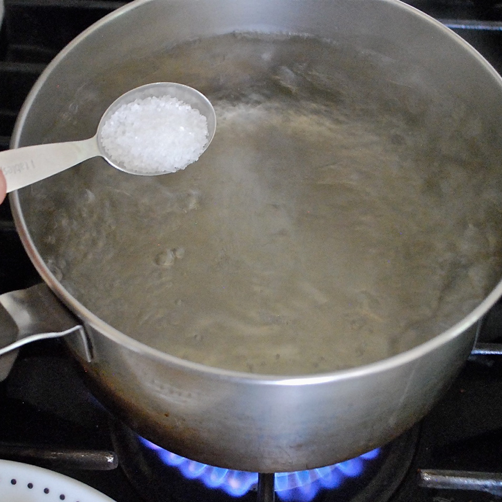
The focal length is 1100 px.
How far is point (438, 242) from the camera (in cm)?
52.4
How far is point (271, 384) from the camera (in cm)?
40.7
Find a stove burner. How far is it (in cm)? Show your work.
Location: (295, 491)
Edges: (130, 484), (389, 495)
Span in pixels = √((389 - 130)² + (495 - 484)²) = 259 px
Physical span ≈ 12.1 cm
Depth = focal length · physical span / span in pixels = 1100 · 12.1 / 259 = 51.4 cm
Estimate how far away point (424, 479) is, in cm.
49.7
